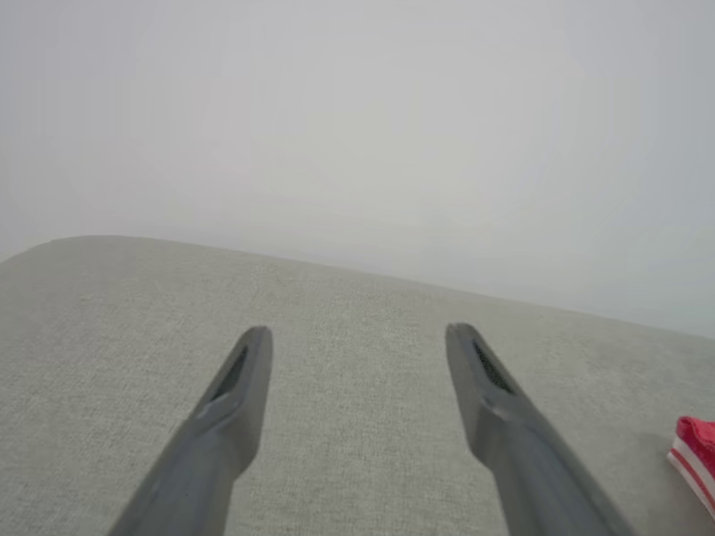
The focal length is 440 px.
Query: Compute the depth of the spot at pixel (645,335) in camera coordinates.
Result: 43.6 centimetres.
Query: When you look at this photo, can you tell me which of the two, the spot at pixel (659,68) or the spot at pixel (188,291), is positioned farther away from the camera that took it?
Result: The spot at pixel (659,68).
Query: Camera distance of the spot at pixel (18,517)?
Result: 18.5 centimetres.
Query: Length of the straight line joining the spot at pixel (574,167) and the spot at pixel (353,344)?
Result: 42.7 centimetres.
Query: Which of the two, the spot at pixel (353,344) or the spot at pixel (574,167), is further from the camera?
Result: The spot at pixel (574,167).
